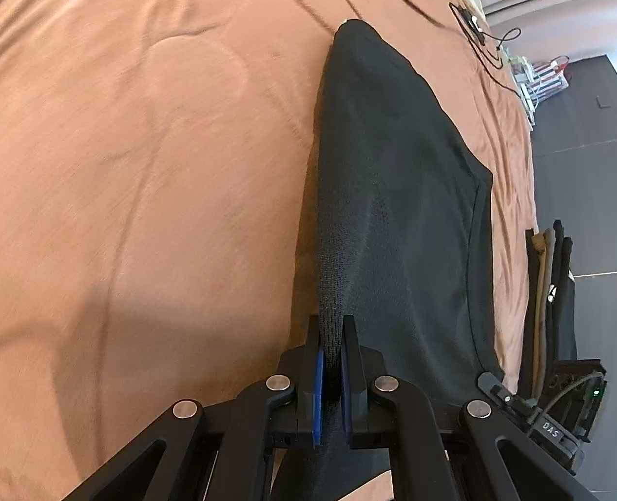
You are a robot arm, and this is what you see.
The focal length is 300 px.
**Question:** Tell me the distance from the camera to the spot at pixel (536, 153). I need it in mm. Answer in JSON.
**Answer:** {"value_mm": 1286}

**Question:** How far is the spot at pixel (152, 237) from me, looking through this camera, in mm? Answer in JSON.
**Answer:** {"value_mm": 101}

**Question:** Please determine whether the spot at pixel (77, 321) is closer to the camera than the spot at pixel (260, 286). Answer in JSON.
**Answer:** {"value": true}

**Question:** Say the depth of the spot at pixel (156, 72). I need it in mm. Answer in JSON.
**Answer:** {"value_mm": 102}

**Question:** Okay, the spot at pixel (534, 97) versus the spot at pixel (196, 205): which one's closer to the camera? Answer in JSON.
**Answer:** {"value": "spot at pixel (196, 205)"}

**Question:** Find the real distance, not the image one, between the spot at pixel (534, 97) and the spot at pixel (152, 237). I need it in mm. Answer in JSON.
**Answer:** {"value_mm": 1905}

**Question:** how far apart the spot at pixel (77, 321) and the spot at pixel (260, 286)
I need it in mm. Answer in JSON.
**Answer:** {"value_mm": 78}

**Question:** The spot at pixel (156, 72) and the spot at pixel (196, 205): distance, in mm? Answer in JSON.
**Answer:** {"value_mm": 64}

